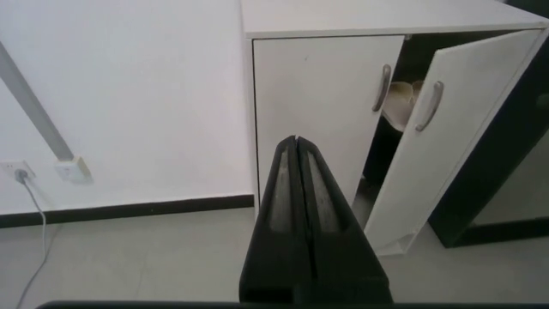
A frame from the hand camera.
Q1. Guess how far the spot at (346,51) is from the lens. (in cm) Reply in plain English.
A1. Looks like 45.3 cm.

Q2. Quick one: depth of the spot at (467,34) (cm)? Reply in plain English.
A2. It's roughly 50.5 cm from the lens.

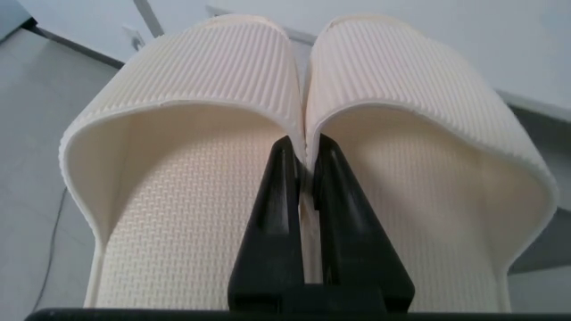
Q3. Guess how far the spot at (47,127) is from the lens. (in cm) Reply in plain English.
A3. Looks like 137.6 cm.

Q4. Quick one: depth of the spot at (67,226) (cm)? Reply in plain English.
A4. It's roughly 114.4 cm from the lens.

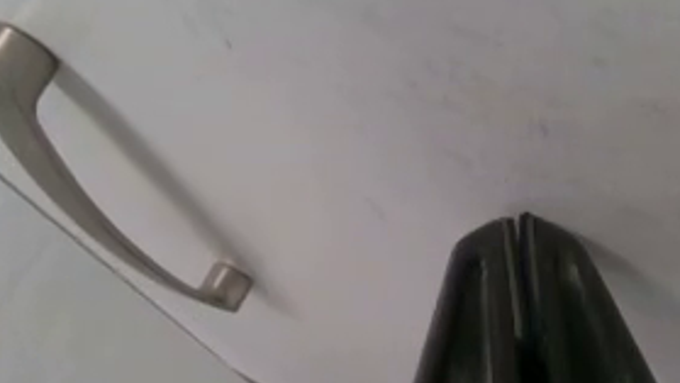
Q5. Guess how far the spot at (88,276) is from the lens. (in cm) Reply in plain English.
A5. Looks like 107.8 cm.

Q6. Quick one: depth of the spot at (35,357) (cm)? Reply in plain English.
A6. It's roughly 104.1 cm from the lens.

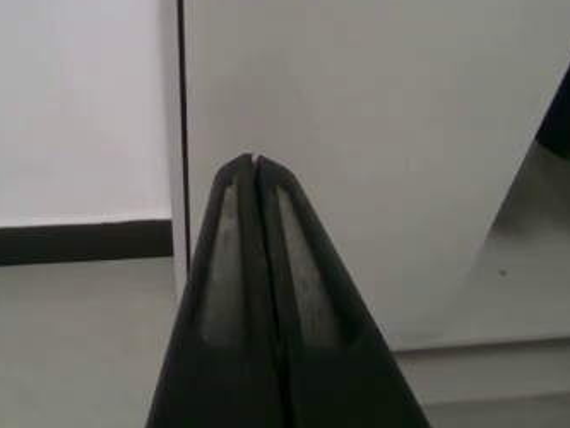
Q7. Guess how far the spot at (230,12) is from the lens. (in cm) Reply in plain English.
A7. Looks like 29.6 cm.

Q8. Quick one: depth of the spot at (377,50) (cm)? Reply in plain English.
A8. It's roughly 33.6 cm from the lens.

